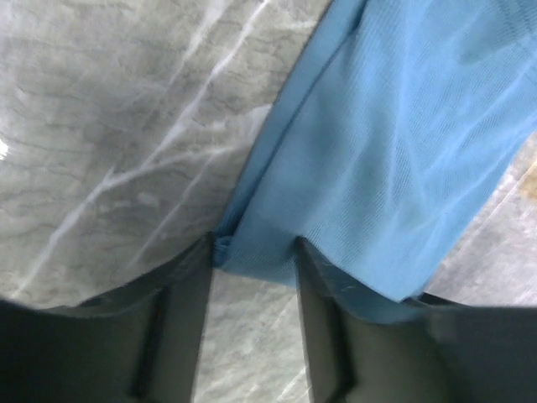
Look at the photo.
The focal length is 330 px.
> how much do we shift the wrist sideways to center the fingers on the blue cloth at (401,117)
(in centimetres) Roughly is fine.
right 7 cm
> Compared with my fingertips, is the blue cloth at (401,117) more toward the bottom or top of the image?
top
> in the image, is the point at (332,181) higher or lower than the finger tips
higher
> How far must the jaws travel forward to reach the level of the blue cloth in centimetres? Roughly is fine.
6 cm
